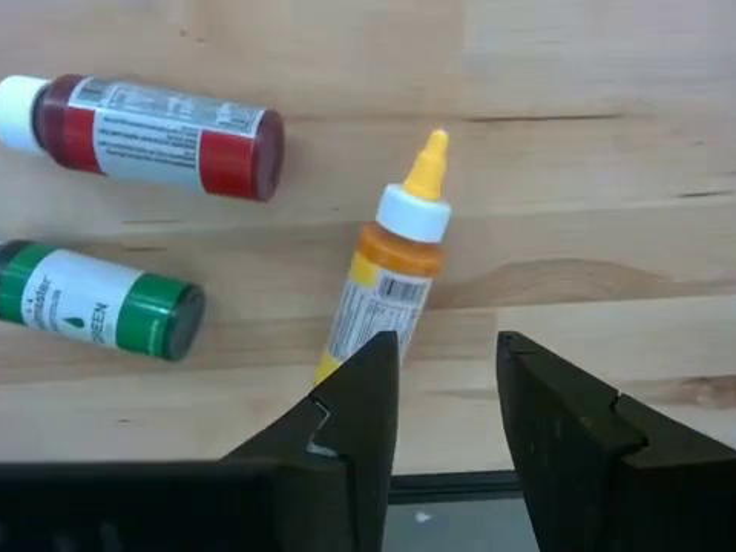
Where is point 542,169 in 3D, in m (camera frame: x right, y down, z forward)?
(0.072, -0.044, 0.200)

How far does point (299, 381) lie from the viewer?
0.247m

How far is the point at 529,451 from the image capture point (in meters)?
0.084

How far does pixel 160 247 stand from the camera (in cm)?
22.7

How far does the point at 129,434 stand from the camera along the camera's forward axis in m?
0.267

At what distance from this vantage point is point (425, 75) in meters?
0.191

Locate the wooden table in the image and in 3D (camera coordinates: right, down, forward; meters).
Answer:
[658, 169], at (0.120, -0.044, 0.196)

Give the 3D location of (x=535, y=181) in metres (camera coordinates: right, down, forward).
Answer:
(0.070, -0.039, 0.202)

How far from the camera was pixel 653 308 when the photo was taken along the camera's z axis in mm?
219

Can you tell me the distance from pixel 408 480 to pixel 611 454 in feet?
0.739

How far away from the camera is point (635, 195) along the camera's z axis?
0.201m

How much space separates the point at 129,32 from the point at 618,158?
0.649ft

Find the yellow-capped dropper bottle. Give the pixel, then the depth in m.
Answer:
[387, 276], 0.188 m

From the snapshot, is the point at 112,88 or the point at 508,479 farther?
the point at 508,479

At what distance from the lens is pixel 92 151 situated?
0.590 feet

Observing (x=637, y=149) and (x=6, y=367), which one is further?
(x=6, y=367)

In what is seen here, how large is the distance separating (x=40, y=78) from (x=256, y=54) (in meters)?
0.076

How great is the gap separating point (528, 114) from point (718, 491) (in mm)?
176
